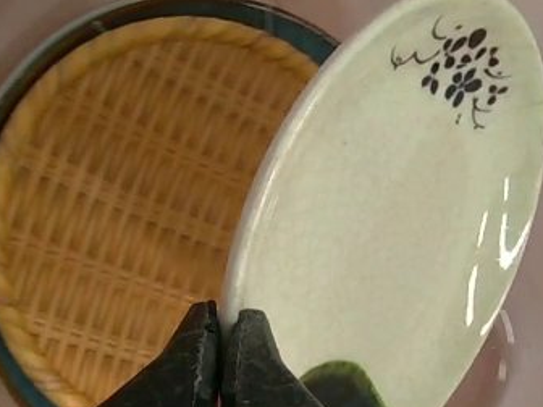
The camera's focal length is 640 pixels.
Q: What's the distance to the spot at [88, 146] from the camera position? Tell me briefly.
A: Roughly 24.3 centimeters from the viewpoint.
Q: Compute the norm of the vector from the spot at [479, 223] to the spot at [118, 50]. Tell me briefly.
A: Looks like 14.7 centimeters.
Q: Say which is nearer to the lens: the spot at [492, 141] or the spot at [277, 281]. Tell me briefly.
A: The closer one is the spot at [277, 281].
Q: Tell me which of the spot at [479, 223] and the spot at [374, 139] is more distant from the lens. Tell me briefly.
A: The spot at [479, 223] sits farther back.
